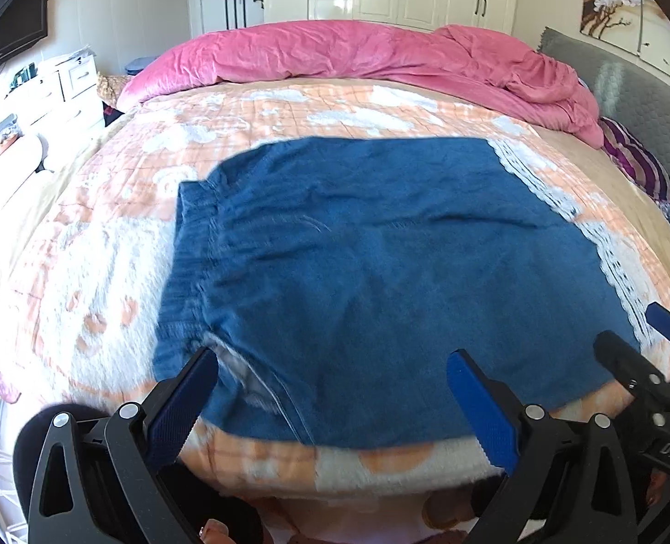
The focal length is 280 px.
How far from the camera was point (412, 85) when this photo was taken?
2.230ft

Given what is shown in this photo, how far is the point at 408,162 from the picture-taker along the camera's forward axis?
0.330 metres

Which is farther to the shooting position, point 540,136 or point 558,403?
point 540,136

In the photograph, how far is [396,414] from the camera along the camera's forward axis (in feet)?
0.493

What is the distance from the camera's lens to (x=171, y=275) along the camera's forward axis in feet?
0.615

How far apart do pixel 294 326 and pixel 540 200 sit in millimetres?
382

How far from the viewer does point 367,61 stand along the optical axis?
662 millimetres

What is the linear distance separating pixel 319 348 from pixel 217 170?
21.2 cm

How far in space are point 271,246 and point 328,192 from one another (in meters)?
0.084

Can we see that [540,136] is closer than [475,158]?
No

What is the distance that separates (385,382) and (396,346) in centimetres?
2.5

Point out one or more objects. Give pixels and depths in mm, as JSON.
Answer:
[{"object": "blue denim pants", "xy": [359, 265], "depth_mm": 212}, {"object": "bed", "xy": [106, 256], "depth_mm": 215}]

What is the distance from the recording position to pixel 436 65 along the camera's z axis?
2.121 ft

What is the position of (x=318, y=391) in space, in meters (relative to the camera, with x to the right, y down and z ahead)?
(-0.010, 0.067, 0.149)

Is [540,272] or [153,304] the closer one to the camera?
[153,304]

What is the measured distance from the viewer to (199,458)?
0.140m

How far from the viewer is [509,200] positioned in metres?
0.301

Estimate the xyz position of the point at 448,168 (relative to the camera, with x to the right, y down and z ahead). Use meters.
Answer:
(0.150, -0.137, 0.334)
